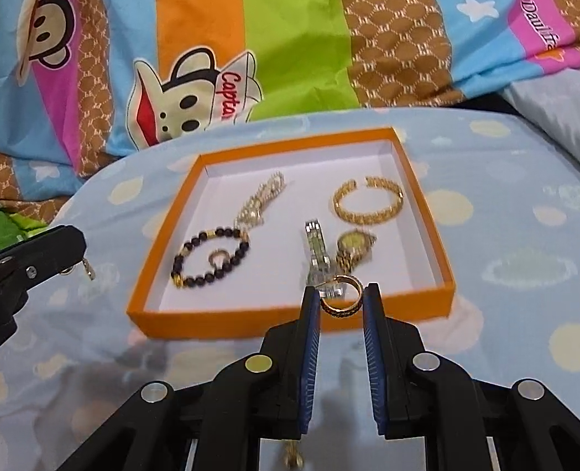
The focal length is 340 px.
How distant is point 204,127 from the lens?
46.5cm

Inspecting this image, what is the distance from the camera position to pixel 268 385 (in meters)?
0.07

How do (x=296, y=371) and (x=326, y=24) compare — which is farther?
(x=326, y=24)

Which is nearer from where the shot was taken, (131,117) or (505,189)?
(505,189)

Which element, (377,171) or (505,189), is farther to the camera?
(377,171)

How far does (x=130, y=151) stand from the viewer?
0.50 metres

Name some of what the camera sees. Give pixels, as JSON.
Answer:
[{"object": "orange tray", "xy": [285, 312]}]

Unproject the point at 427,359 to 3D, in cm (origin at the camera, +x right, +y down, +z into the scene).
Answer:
(3.1, 3.0, 7.2)

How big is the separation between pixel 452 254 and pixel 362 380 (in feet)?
0.37

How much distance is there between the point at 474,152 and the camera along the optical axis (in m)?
0.31

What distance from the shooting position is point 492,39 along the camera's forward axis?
1.214ft

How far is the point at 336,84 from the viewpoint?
1.368ft

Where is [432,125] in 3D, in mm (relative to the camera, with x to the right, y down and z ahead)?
(167, -131, 368)

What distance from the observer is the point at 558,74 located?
34.2 centimetres

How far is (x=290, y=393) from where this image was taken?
0.07m

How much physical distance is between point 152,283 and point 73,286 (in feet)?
0.40

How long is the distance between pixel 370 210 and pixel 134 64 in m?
0.41

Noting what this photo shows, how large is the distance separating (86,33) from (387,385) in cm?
72.1
